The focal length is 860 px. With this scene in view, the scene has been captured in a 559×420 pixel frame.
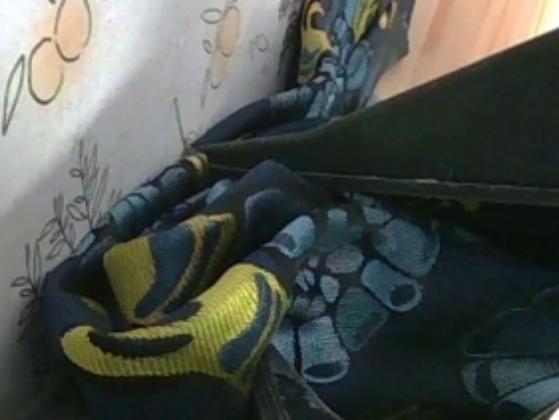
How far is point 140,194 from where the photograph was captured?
0.464 ft

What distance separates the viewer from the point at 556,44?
0.118m

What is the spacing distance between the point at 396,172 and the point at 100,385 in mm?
55

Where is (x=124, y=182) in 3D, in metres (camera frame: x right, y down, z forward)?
(-0.026, -0.005, 0.140)

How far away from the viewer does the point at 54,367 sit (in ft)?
0.429

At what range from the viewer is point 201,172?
15.4 centimetres

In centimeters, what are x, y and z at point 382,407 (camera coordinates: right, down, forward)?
(1.7, 3.3, 14.4)

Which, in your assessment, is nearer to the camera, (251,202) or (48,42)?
(48,42)

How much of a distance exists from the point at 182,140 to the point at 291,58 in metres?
0.066

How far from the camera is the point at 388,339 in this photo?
5.60 inches

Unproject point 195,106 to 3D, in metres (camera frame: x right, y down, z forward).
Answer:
(-0.016, -0.019, 0.162)

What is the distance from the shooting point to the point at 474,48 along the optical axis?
0.328m

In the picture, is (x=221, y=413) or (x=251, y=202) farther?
(x=251, y=202)

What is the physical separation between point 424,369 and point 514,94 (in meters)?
0.048

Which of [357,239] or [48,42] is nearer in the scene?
[48,42]

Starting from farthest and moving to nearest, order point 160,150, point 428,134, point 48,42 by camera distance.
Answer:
point 160,150, point 428,134, point 48,42

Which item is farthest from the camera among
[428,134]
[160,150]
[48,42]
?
[160,150]

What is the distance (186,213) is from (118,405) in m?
0.037

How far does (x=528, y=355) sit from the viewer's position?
144 mm

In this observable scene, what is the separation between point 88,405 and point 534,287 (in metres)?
0.077

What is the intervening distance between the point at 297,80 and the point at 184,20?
0.080 m

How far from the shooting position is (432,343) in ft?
0.470

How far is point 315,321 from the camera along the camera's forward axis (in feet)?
0.450
